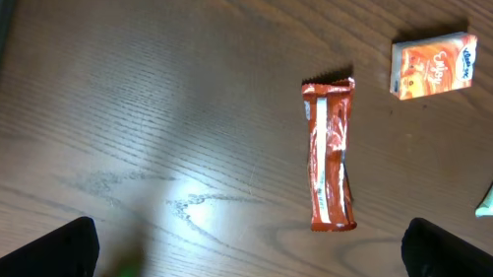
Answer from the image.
### Suppose you drive the end effector forward by 0.5 m. Would you still come up short of the orange packet at column 434, row 61? True or false?
false

### Is the orange packet at column 434, row 61 to the gripper's left or to its right?
right

